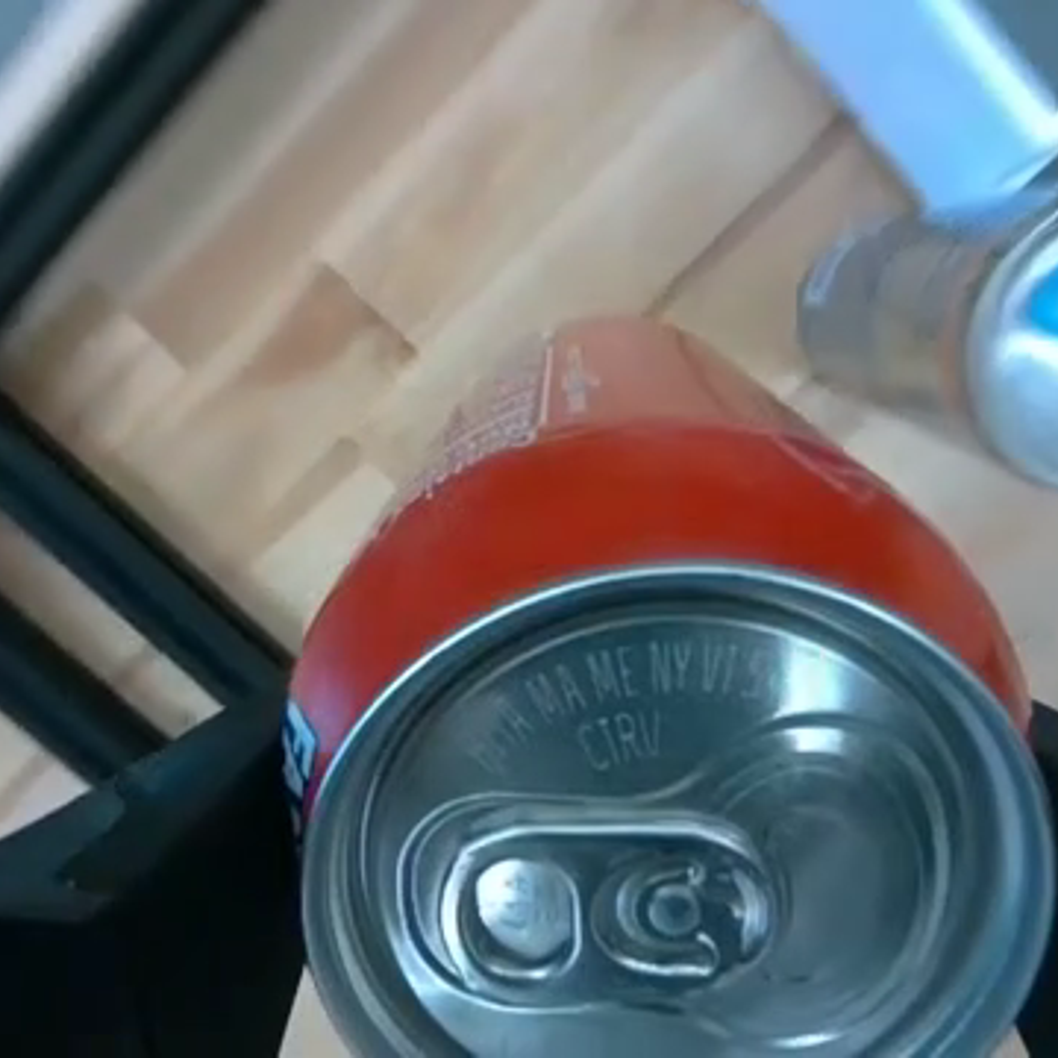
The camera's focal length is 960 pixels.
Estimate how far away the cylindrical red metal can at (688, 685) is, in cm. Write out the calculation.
Real span: about 5.9 cm
Opposite edges: (292, 683), (1024, 688)
Span in pixels = sqrt((1024 - 292)^2 + (688 - 683)^2) = 732 px
Depth = focal length * real span / span in pixels = 960 * 5.9 / 732 = 7.7 cm
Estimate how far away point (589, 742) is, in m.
0.07
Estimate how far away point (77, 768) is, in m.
0.31
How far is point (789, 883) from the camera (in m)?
0.07
